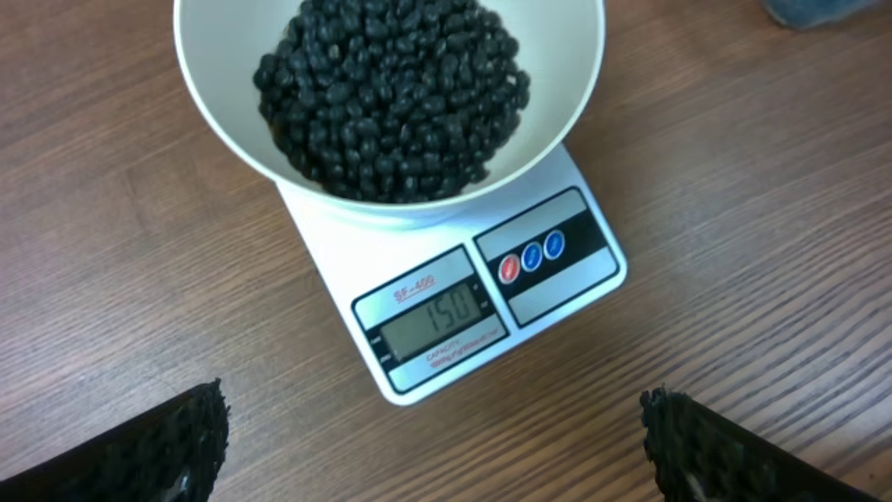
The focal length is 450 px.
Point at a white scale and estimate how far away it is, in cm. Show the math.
Pixel: (450, 287)
Endpoints: (334, 302), (581, 178)
Span in pixels = √((581 - 334)² + (302 - 178)²) = 276 px
True span ≈ 15.2 cm
Depth = focal length × true span / span in pixels = 450 × 15.2 / 276 = 24.8 cm
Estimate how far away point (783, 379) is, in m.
0.266
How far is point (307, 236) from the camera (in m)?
0.240
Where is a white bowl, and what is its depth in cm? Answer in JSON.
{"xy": [227, 29], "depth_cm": 20.0}
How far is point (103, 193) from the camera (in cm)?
25.8
